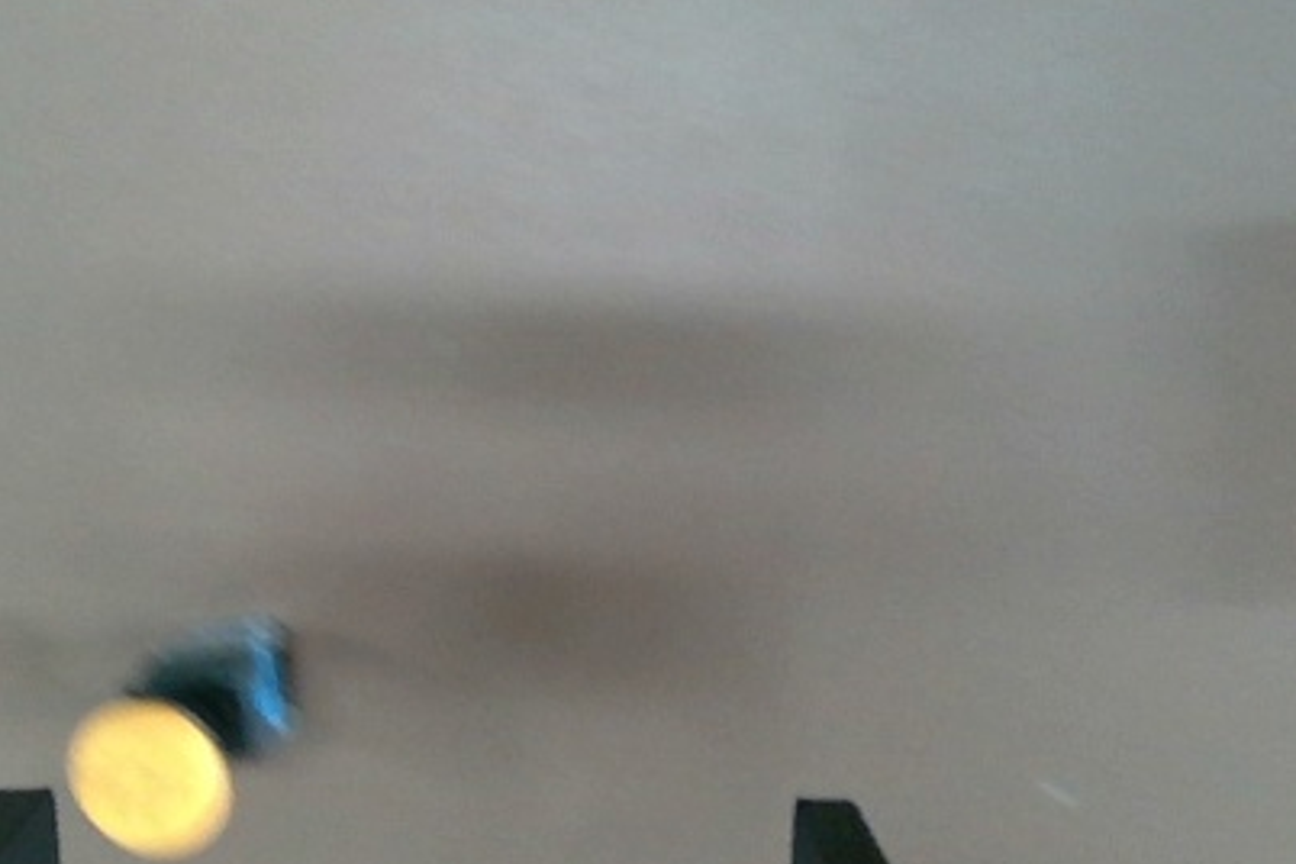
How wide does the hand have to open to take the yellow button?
4 centimeters
